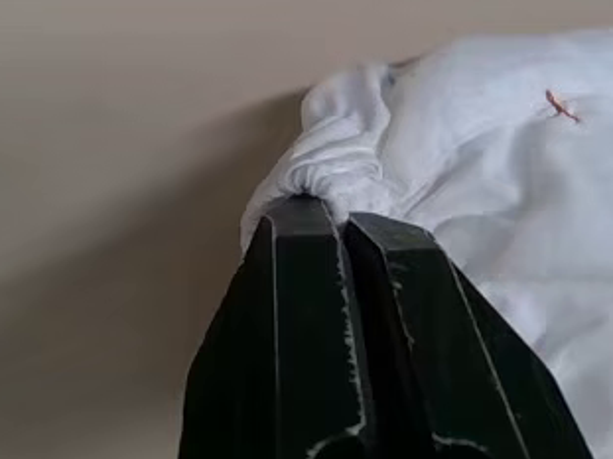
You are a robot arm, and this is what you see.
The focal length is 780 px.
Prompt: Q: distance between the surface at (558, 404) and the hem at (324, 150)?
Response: About 5.8 cm apart.

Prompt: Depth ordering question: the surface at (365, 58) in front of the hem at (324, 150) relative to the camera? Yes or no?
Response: No.

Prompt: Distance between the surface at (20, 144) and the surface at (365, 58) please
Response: About 5.9 cm, straight-line.

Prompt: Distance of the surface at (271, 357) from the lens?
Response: 6.6 cm, roughly.

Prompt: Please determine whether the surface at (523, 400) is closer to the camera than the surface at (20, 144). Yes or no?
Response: Yes.

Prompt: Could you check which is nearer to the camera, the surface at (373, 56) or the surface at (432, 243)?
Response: Looks like the surface at (432, 243).

